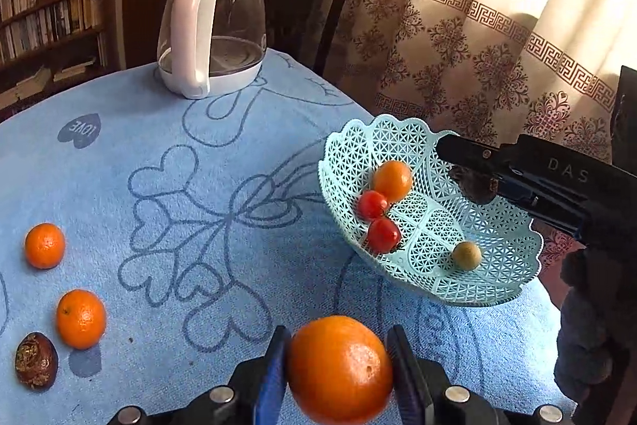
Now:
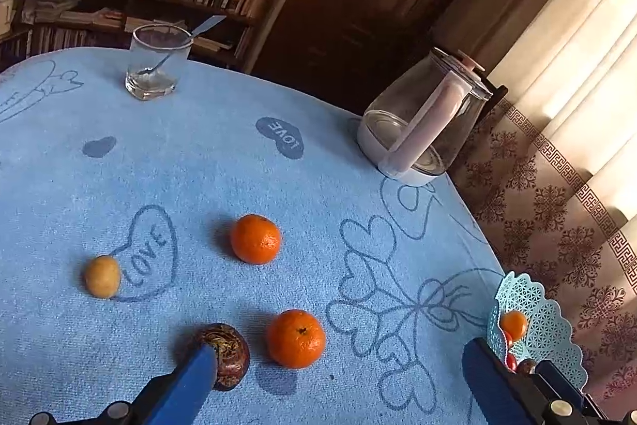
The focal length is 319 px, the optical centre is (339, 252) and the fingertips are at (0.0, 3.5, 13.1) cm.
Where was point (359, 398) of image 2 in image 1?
[163, 352]
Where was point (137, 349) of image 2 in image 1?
[0, 382]
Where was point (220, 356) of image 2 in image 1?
[23, 364]
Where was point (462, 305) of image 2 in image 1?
[305, 187]
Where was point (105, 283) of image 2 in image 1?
out of view
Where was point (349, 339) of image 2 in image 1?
[144, 292]
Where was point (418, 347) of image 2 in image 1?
[233, 264]
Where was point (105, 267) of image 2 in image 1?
out of view
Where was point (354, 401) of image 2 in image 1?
[158, 357]
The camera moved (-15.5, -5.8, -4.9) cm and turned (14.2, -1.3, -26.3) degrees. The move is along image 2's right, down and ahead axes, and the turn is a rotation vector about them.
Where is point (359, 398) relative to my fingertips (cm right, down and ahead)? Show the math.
Match in image 1: (163, 352)
Lens distortion: too large to triangulate
Depth by eye ≈ 21.8 cm
Right of the camera ≈ 1.5 cm
Down from the camera ≈ 10.8 cm
From the fingertips = (right, down, depth) - fingertips = (1.5, 10.8, 21.8) - (0.0, 3.5, 13.1) = (1.5, 7.3, 8.7) cm
Between the fingers? no
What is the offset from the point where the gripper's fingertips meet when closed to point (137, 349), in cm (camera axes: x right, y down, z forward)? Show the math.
Match in image 1: (0, 382)
Lens distortion: too large to triangulate
Depth by eye ≈ 15.8 cm
Right of the camera ≈ -12.2 cm
Down from the camera ≈ 5.9 cm
From the fingertips = (right, down, depth) - fingertips = (-12.2, 5.9, 15.8) - (0.0, 3.5, 13.1) = (-12.2, 2.4, 2.7) cm
Between the fingers? no
